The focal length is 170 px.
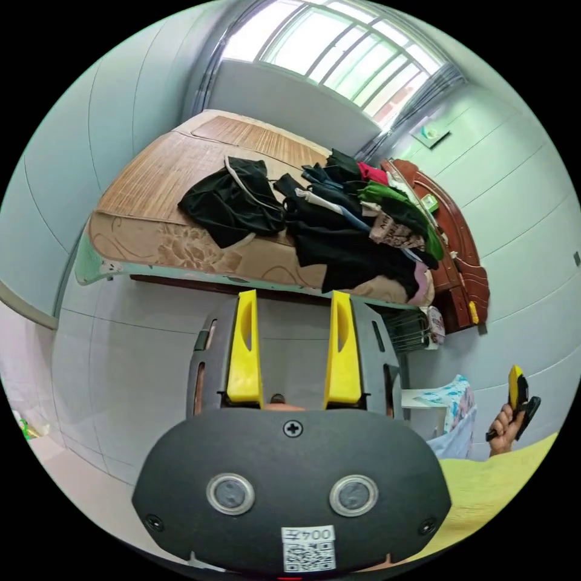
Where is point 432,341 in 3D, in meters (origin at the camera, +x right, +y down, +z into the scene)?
(1.373, 0.442, 1.319)

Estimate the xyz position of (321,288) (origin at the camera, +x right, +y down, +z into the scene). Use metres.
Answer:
(0.157, -0.041, 0.958)

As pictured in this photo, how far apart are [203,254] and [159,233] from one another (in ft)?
0.711

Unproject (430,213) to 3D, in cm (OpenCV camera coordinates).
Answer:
(177.1, -106.5, 163.2)

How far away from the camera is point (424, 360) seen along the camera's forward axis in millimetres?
1646

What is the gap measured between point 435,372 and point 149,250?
2716mm

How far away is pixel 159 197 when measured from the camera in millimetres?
549

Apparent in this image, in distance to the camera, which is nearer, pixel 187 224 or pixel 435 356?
pixel 187 224

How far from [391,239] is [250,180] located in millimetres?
896

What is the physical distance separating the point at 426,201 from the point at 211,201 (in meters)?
2.552

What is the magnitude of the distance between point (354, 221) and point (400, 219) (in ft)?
0.957

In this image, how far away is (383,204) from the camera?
2.907 feet

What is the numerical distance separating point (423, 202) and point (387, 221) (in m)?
1.677

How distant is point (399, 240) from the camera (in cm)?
92.1

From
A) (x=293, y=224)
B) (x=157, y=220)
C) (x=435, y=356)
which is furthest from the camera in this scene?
(x=435, y=356)

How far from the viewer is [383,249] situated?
101.1 centimetres

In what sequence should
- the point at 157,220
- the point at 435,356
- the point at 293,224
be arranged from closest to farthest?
the point at 157,220
the point at 293,224
the point at 435,356

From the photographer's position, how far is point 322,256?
0.816 metres

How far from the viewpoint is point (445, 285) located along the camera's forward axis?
1321mm

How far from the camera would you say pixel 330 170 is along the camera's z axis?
132.4cm

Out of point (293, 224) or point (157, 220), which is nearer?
point (157, 220)

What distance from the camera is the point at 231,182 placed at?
0.741 metres

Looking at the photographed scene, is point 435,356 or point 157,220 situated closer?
point 157,220
